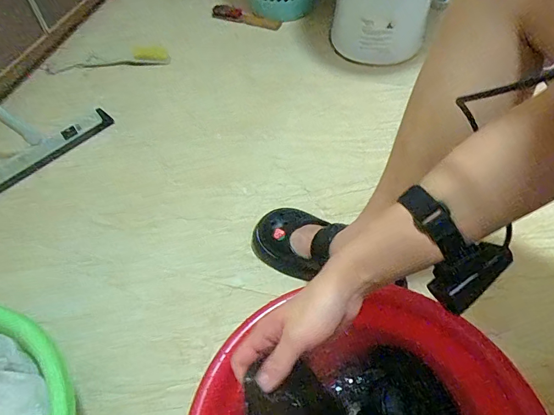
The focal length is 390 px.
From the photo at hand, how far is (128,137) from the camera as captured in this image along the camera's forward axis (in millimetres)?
840

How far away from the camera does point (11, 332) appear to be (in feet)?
1.57

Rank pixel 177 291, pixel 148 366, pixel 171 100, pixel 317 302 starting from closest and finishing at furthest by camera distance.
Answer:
pixel 317 302
pixel 148 366
pixel 177 291
pixel 171 100

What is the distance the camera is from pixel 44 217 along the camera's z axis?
0.71 metres

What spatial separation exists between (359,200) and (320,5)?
0.65 meters

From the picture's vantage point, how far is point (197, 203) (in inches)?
28.82

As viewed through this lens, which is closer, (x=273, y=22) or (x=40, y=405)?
(x=40, y=405)

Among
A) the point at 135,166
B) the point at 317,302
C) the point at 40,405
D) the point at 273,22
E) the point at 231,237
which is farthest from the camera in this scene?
the point at 273,22

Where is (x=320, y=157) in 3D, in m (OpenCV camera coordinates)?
(0.089, -0.104, 0.803)

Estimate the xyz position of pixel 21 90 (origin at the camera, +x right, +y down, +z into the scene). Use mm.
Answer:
(-609, -279, 927)

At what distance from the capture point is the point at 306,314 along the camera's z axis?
0.33 meters

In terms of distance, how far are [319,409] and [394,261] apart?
0.768 ft

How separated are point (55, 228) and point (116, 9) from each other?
2.515 ft

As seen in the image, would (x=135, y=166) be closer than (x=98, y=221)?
No

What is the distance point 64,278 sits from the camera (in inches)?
25.38

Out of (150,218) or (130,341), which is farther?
(150,218)

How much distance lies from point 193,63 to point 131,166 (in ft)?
1.21

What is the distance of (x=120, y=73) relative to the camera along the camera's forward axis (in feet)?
3.21

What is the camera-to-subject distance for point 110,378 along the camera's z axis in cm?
54.9

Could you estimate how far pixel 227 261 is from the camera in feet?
2.17

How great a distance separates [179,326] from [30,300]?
246mm

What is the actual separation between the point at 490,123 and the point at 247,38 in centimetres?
88.6

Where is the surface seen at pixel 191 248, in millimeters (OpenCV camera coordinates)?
(-149, 71, 676)
